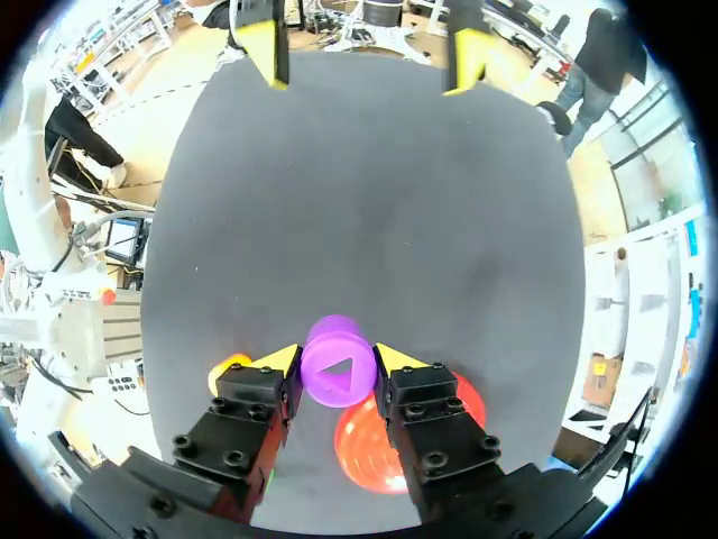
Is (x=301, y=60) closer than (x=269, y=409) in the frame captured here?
No

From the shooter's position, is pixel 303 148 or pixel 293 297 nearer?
pixel 293 297

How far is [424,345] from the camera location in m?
0.218

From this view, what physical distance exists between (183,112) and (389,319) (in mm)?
1554

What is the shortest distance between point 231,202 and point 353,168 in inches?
5.46

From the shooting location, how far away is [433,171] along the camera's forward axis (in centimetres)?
24.3

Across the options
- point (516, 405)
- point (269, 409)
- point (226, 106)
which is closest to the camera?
point (269, 409)

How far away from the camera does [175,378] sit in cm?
20.4

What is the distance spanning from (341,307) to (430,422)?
160 mm

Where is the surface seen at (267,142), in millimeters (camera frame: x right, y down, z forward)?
(-93, -143, 246)

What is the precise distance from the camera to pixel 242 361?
0.668 feet

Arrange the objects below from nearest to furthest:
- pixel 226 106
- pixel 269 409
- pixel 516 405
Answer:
1. pixel 269 409
2. pixel 516 405
3. pixel 226 106

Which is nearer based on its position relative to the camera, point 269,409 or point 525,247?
point 269,409

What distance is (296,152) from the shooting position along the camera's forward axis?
24.4cm

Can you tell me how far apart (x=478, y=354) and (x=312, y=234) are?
0.220 meters

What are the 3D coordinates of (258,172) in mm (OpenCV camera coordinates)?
(-97, -101, 240)

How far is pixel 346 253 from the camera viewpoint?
22.9 cm

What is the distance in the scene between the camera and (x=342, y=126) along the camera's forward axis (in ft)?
0.819

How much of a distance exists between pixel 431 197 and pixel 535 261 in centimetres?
16.4

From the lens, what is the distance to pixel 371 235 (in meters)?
0.232

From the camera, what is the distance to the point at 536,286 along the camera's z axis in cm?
22.6

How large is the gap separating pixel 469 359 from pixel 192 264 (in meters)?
0.320

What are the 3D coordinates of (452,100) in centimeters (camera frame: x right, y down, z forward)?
(15.6, -23.7, 26.2)
